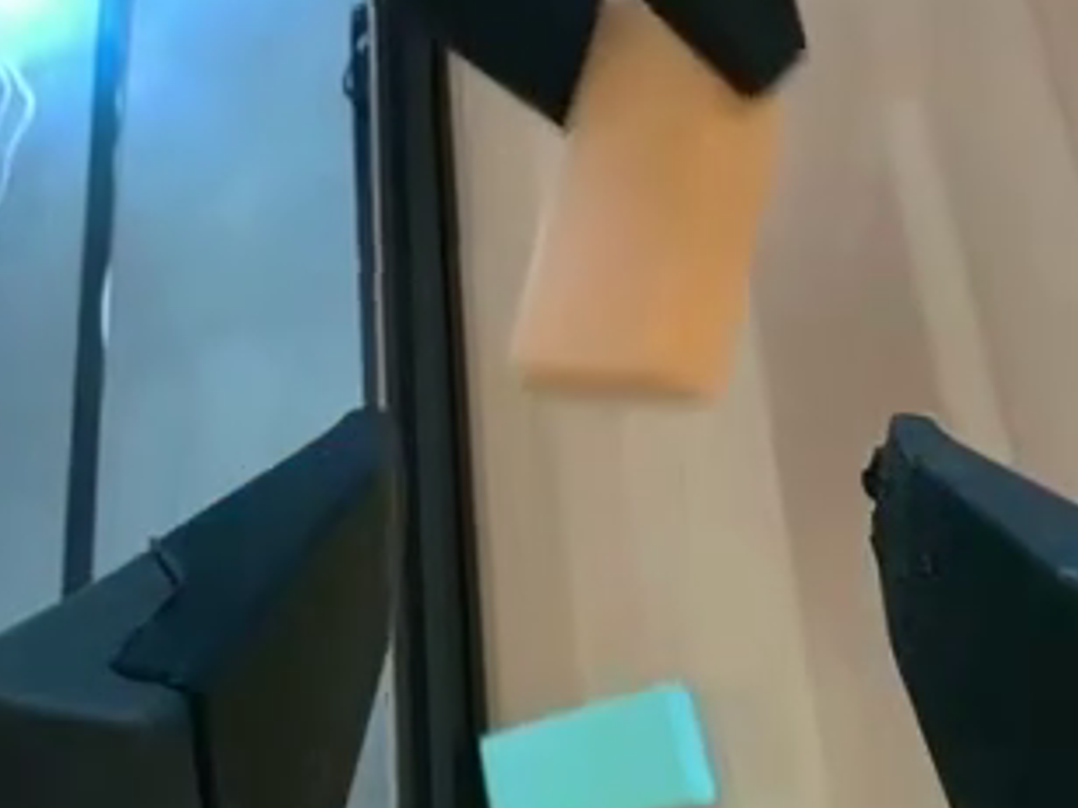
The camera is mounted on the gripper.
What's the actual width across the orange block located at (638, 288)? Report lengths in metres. 0.028 metres
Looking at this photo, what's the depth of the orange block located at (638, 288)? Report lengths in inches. 5.9 inches
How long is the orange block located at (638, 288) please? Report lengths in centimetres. 4.7 centimetres
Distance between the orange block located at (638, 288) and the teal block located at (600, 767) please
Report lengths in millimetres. 198 millimetres
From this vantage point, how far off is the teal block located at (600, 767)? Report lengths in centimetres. 29.9 centimetres
